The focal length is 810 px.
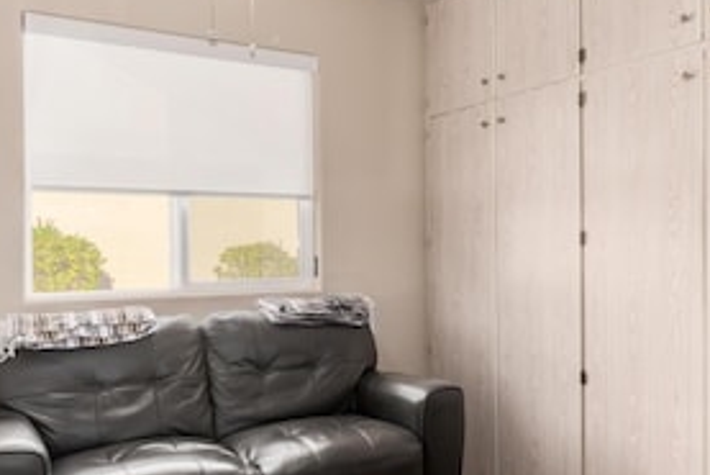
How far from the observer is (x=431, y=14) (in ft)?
14.2

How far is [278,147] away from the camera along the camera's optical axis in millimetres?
4077

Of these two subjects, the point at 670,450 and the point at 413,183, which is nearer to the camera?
the point at 670,450

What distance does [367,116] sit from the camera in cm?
426

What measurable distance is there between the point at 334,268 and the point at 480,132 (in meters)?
1.00

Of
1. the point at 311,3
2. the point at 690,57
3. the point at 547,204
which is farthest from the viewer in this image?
the point at 311,3

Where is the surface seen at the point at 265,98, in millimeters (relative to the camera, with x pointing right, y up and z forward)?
(-394, 657, 4055)

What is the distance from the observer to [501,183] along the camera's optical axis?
3.75 metres

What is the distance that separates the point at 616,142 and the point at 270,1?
6.11 ft

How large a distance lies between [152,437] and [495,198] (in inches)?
70.3

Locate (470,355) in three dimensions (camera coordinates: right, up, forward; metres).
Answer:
(0.58, -0.59, 3.97)

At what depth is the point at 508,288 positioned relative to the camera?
369 centimetres

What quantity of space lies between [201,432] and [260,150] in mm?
1352

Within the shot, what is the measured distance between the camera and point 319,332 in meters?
3.75

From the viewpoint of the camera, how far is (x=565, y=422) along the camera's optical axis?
3324 millimetres

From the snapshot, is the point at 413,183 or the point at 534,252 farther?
the point at 413,183

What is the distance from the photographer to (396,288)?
170 inches

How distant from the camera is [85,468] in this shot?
2.87 metres

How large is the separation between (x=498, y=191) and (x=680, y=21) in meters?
1.26

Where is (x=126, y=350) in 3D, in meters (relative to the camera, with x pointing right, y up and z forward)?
(-0.87, -0.45, 3.44)

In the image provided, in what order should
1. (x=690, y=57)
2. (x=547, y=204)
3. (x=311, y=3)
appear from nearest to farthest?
(x=690, y=57) < (x=547, y=204) < (x=311, y=3)

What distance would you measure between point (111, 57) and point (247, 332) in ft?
4.25

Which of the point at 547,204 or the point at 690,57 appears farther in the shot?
the point at 547,204
